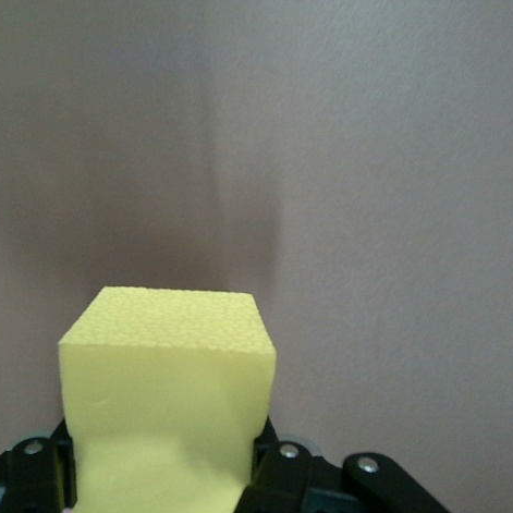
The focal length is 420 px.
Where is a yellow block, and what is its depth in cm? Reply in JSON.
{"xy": [167, 370], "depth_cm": 11.2}
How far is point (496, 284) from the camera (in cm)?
19.0
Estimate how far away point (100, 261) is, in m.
0.214
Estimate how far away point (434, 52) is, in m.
0.178
